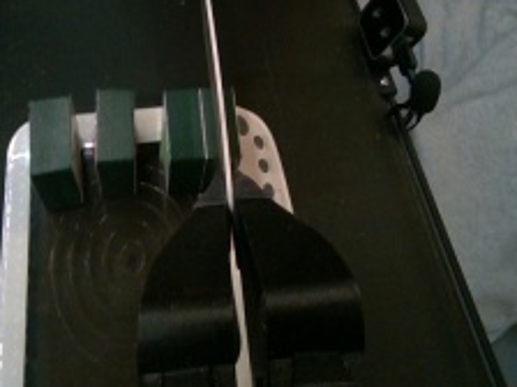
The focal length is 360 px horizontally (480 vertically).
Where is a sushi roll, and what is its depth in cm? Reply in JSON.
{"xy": [118, 150], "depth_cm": 19.7}
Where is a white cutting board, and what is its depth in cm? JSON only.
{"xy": [65, 307], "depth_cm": 19.7}
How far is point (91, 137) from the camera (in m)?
0.232
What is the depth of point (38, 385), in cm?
18.1
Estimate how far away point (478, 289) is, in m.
0.455
